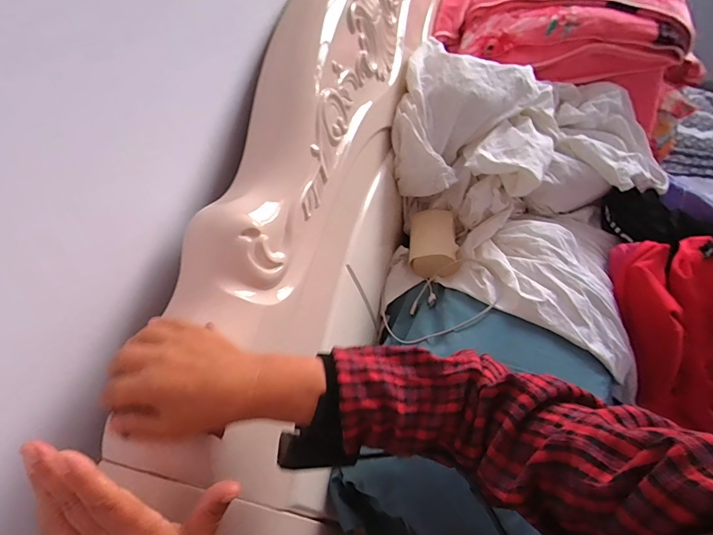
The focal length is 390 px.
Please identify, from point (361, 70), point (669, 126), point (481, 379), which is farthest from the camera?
point (669, 126)

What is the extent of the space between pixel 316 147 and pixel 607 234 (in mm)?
595

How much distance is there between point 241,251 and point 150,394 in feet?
0.54

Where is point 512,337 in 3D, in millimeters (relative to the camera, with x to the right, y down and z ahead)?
(227, 103, 567)

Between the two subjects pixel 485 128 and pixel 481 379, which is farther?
pixel 485 128

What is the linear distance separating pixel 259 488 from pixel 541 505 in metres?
0.28

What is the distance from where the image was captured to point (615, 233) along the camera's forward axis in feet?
2.45

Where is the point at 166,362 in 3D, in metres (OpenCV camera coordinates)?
(-0.152, 0.076, 0.310)

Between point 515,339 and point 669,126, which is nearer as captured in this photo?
point 515,339

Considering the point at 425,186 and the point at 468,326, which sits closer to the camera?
the point at 468,326

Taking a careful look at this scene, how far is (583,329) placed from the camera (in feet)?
1.89

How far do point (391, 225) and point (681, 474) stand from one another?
0.64 m

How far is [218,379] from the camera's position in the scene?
30.4 cm

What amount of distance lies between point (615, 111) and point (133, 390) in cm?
99.3

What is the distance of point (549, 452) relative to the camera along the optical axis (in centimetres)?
25.6

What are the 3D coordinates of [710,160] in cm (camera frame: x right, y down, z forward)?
(110.9, -33.3, 124.4)

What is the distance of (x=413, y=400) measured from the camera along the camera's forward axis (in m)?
0.33

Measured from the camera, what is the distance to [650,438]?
230 millimetres

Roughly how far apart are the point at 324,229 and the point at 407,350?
0.790 ft

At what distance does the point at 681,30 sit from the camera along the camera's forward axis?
0.81 meters

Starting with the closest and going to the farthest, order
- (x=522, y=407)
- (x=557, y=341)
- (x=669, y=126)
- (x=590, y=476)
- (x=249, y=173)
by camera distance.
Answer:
(x=590, y=476)
(x=522, y=407)
(x=249, y=173)
(x=557, y=341)
(x=669, y=126)

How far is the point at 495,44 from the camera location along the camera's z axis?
3.064ft

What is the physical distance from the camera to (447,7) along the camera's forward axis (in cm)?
104.6
